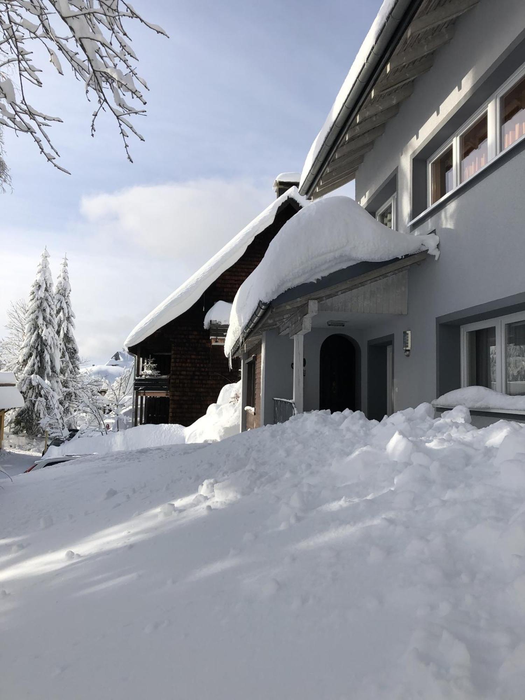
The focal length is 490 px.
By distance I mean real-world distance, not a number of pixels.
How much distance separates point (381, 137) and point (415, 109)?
1569 millimetres

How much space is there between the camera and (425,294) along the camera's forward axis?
7293mm

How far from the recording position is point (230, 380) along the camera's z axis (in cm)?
1702

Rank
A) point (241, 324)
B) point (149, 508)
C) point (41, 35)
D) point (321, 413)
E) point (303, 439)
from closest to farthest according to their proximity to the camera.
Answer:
point (41, 35), point (149, 508), point (303, 439), point (321, 413), point (241, 324)

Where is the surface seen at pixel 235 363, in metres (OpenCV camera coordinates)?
(-0.98, 0.48, 17.52)

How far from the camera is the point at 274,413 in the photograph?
32.3ft

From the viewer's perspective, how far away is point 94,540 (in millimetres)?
3490

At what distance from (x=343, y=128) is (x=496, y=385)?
4.11 metres

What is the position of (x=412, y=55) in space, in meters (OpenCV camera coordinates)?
(1.99, -3.91, 6.54)

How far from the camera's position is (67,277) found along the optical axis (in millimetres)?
32156

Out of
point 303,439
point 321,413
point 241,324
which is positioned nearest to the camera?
point 303,439

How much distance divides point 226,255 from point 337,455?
12.9 m

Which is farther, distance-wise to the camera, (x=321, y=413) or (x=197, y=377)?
(x=197, y=377)

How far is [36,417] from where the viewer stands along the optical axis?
2692cm

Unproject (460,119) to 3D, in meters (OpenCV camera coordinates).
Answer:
(2.63, -3.06, 6.54)

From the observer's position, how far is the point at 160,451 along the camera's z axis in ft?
28.0

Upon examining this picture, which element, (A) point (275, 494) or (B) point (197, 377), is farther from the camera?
(B) point (197, 377)

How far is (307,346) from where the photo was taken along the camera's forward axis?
9.88 meters

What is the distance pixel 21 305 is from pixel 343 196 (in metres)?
32.0

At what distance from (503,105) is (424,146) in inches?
62.5

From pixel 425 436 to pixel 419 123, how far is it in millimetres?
5357

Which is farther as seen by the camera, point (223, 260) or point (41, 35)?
point (223, 260)

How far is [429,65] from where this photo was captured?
23.0ft
